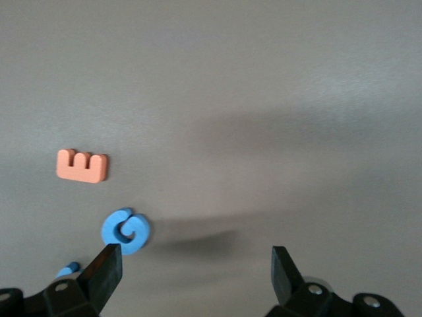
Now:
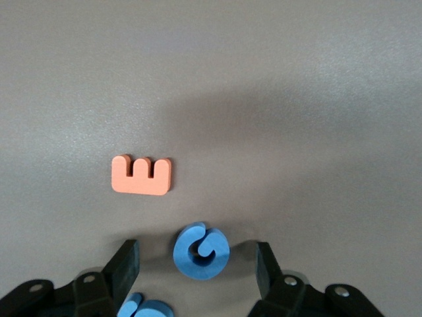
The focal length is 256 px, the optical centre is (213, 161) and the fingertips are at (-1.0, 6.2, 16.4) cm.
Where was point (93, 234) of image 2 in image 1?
[42, 211]
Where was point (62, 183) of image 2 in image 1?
[19, 168]
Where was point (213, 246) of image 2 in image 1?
[134, 228]
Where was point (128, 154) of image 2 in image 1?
[73, 149]
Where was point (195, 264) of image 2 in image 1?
[118, 241]
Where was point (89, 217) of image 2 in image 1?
[39, 197]
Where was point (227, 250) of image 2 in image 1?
[145, 232]
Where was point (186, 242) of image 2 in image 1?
[112, 223]
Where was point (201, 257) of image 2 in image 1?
[123, 235]
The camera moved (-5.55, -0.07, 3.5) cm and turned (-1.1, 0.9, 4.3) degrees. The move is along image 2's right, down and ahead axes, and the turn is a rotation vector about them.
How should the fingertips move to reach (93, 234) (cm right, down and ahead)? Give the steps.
In image 1: (42, 211)
Lens distortion: small
Corrected for the turn = (42, 211) rotated by (1.1, -0.9, -4.3) degrees = (41, 219)
Shift in x = 41 − 93 = -52 px
Pixels from centre = 41 − 213 = -172 px
Depth = (focal length × move right − pixels from centre × move ahead) / shift = (256 × (-5.55) − (-172) × 3.5) / (-52) = (-1420.8 − (-602)) / (-52) = -818.8 / (-52) = 15.7 cm
Right of the camera = (x − centre x) × depth / focal length = (93 − 213) × 15.7 / 256 = -7.4 cm
Down from the camera = (y − centre y) × depth / focal length = (234 − 161) × 15.7 / 256 = 4.5 cm
Offset = (right, down, depth) − fingertips = (-7.4, 4.5, 15.7) − (-1.0, 6.2, 16.4) = (-6.4, -1.7, -0.7) cm
If I closed now, would that point be between the fingertips? no
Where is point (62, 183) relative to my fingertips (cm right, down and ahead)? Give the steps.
In image 1: (19, 168)
Lens distortion: small
Corrected for the turn = (19, 168) rotated by (1.1, -0.9, -4.3) degrees = (14, 178)
Shift in x = 14 − 62 = -48 px
Pixels from centre = 14 − 213 = -199 px
Depth = (focal length × move right − pixels from centre × move ahead) / shift = (256 × (-5.55) − (-199) × 3.5) / (-48) = (-1420.8 − (-696.5)) / (-48) = -724.3 / (-48) = 15.1 cm
Right of the camera = (x − centre x) × depth / focal length = (62 − 213) × 15.1 / 256 = -8.9 cm
Down from the camera = (y − centre y) × depth / focal length = (183 − 161) × 15.1 / 256 = 1.3 cm
Offset = (right, down, depth) − fingertips = (-8.9, 1.3, 15.1) − (-1.0, 6.2, 16.4) = (-7.9, -4.9, -1.3) cm
If I closed now, would that point be between the fingertips? no
